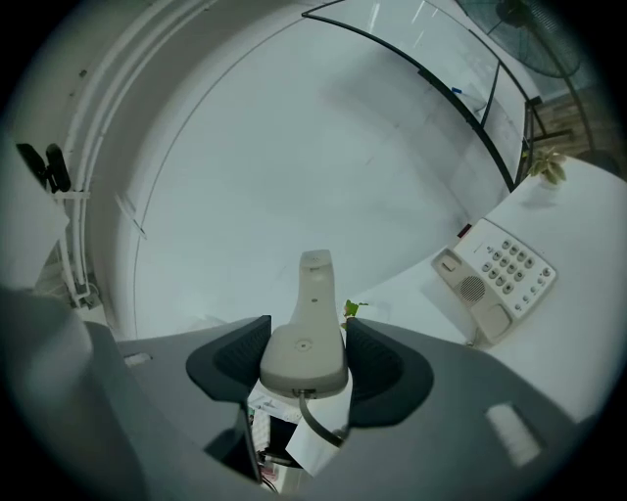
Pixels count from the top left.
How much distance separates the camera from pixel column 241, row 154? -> Roughly 62.5 centimetres from the viewpoint.
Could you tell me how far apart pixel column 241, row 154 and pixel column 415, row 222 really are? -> It's about 93.4 centimetres.
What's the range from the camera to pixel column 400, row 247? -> Maybe 67.4 centimetres.
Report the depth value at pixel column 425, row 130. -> Approximately 54.1 centimetres.
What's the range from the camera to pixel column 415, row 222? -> It's 64.6 centimetres away.
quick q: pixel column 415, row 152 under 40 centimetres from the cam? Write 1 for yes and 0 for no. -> 0
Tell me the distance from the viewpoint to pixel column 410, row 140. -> 56.3 centimetres, roughly.
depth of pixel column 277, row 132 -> Pixel column 277, row 132 sits about 59.7 centimetres away.
